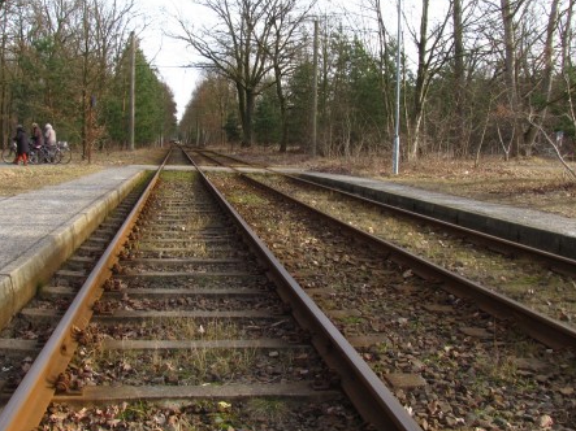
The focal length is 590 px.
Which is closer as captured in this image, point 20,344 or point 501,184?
point 20,344

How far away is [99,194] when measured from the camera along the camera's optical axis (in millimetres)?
11451

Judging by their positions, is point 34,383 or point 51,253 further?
point 51,253

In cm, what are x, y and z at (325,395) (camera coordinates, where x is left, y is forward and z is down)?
(-20, 316, 95)

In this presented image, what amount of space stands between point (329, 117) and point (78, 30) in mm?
18134

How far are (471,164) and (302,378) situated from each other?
73.4 ft

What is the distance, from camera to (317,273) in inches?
243

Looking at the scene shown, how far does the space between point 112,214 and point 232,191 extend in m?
4.82

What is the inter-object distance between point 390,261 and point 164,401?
4219mm

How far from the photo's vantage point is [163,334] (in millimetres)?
4175

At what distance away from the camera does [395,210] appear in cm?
1141

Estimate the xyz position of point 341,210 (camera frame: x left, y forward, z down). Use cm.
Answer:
(-105, 1177, -9)

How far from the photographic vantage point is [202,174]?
1977cm

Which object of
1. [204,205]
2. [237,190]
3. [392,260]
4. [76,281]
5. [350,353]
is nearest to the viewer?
[350,353]

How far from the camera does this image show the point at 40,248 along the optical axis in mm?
5703

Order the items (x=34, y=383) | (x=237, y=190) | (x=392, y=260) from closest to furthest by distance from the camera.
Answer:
(x=34, y=383), (x=392, y=260), (x=237, y=190)

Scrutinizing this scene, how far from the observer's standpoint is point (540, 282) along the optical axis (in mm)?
6169

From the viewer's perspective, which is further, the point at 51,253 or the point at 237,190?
the point at 237,190

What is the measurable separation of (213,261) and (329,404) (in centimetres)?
351

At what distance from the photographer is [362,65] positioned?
41.8 metres

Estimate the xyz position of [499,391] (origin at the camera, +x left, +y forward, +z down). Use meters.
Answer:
(-1.19, 3.42, 0.99)

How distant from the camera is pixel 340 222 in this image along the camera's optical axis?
9121 millimetres

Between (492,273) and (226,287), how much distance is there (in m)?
3.01
